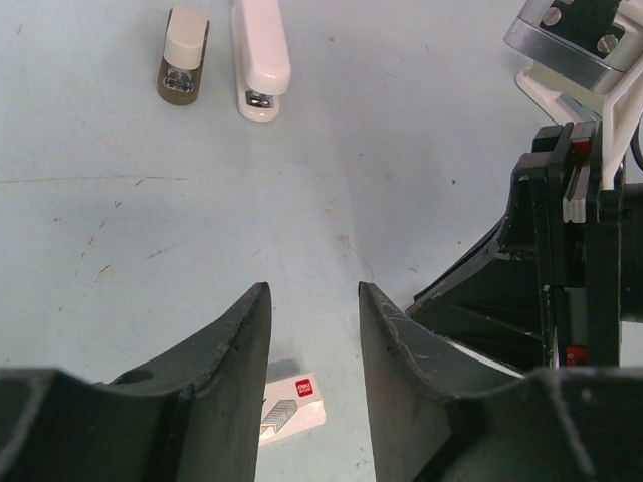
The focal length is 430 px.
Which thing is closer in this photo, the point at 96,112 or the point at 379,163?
the point at 96,112

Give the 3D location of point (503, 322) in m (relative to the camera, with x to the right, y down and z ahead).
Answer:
(0.086, 0.039, 0.203)

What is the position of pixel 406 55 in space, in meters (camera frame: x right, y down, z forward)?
(0.079, -0.173, 0.403)

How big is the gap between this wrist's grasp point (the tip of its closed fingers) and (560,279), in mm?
97

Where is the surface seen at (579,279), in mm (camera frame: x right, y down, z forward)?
(100, 15, 168)

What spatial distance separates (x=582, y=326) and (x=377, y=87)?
267mm

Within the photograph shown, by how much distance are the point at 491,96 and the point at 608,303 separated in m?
0.327

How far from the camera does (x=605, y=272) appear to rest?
0.493 feet

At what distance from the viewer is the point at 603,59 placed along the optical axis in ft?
0.449

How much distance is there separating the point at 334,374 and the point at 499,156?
26.2 centimetres

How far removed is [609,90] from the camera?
14.1cm

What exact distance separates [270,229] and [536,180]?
169mm

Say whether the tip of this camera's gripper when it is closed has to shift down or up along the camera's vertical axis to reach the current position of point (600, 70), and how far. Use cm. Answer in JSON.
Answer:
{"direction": "up", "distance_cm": 7.3}

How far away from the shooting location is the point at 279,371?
25.2 centimetres

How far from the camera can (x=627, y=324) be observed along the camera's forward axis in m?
0.376

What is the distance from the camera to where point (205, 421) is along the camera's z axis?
0.062 m

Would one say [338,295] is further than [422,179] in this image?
No

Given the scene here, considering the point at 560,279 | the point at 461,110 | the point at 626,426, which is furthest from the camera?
the point at 461,110

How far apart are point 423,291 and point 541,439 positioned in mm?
216

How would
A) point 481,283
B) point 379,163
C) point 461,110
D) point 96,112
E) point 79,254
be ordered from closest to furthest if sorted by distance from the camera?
1. point 481,283
2. point 79,254
3. point 96,112
4. point 379,163
5. point 461,110

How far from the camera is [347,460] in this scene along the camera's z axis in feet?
0.809

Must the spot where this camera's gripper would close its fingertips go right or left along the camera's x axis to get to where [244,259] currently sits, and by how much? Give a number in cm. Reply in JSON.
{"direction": "left", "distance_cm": 4.5}

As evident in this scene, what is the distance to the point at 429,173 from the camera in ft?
1.171

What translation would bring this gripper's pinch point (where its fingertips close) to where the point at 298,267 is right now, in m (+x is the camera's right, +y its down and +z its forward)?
(-0.012, -0.001, 0.132)

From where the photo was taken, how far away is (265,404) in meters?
0.223

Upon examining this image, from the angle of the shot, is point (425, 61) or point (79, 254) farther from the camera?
point (425, 61)

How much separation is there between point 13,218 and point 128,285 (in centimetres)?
7.0
